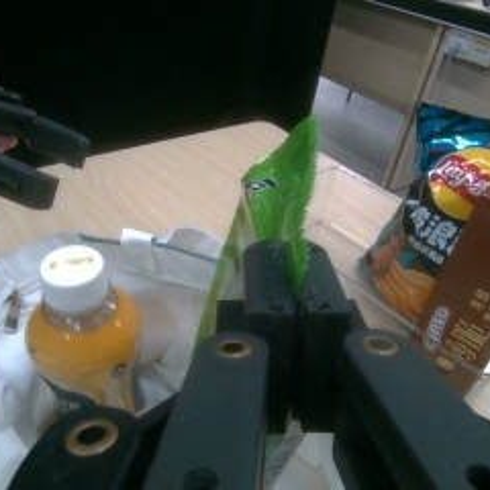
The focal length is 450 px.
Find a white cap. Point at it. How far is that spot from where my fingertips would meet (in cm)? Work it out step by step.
Where the fingertips would meet: pixel (275, 272), depth: about 11.2 cm
White cap: pixel (74, 278), depth: about 20.2 cm
Ahead = object depth - fingertip depth = 20.2 - 11.2 = 9.0 cm
Right of the fingertips: about -8.4 cm
Down from the fingertips: about 0.8 cm
Total distance = sqrt(ahead^2 + right^2 + down^2) = sqrt(9.0^2 + (-8.4)^2 + 0.8^2) = 12.3 cm
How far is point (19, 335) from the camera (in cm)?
30.2
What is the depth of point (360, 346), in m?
0.071
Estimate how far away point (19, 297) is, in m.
0.322
